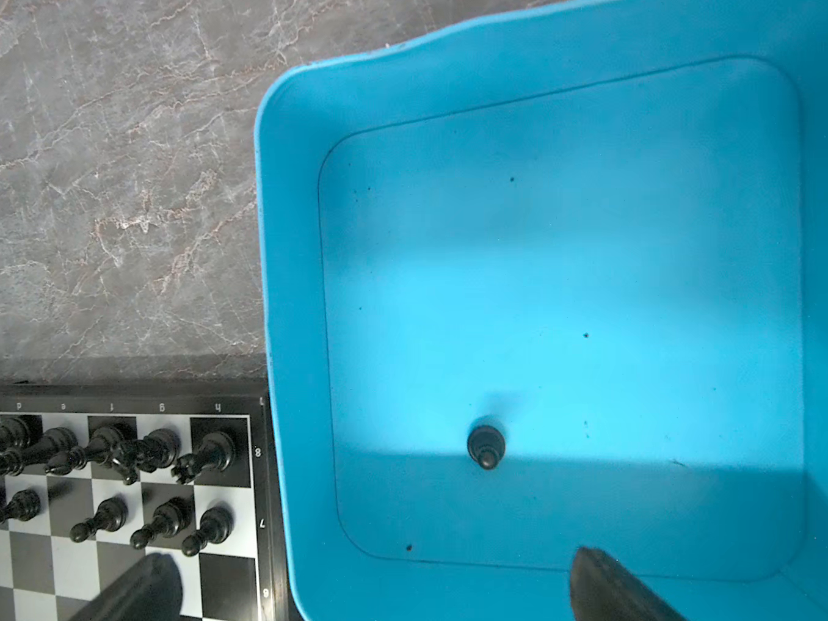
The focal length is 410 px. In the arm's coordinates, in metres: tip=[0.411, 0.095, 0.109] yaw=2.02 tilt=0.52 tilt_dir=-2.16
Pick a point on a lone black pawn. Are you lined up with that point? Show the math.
Lone black pawn: at (486, 445)
Going straight down, the gripper lands at: (428, 451)
Offset right in the image ~ 0.026 m
Offset up in the image ~ 0.008 m
Image right, in the arm's axes = (cos(yaw), sin(yaw)) = (cos(2.02), sin(2.02)) = (-0.434, 0.901)
Image up, in the arm's axes = (-sin(yaw), cos(yaw)) = (-0.901, -0.434)
Move = offset right * image right + offset up * image up = 0.026 * (-0.434, 0.901) + 0.008 * (-0.901, -0.434) = (-0.018, 0.020) m
New position = tip + move = (0.411, 0.095) + (-0.018, 0.020) = (0.393, 0.115) m
Length of the move = sqrt((-0.018)**2 + 0.020**2) = 0.027 m
Lined up (within 0.02 m)? 0.027 >= 0.02, so no
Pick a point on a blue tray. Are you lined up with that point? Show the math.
Blue tray: at (295, 291)
Going straight down, the gripper lands at: (428, 451)
Offset right in the image ~ -0.047 m
Offset up in the image ~ 0.065 m
Image right, in the arm's axes = (cos(yaw), sin(yaw)) = (cos(2.02), sin(2.02)) = (-0.434, 0.901)
Image up, in the arm's axes = (-sin(yaw), cos(yaw)) = (-0.901, -0.434)
Move = offset right * image right + offset up * image up = -0.047 * (-0.434, 0.901) + 0.065 * (-0.901, -0.434) = (-0.038, -0.071) m
New position = tip + move = (0.411, 0.095) + (-0.038, -0.071) = (0.373, 0.024) m
Length of the move = sqrt((-0.038)**2 + (-0.071)**2) = 0.081 m
Lined up (within 0.02 m)? 0.081 >= 0.02, so no
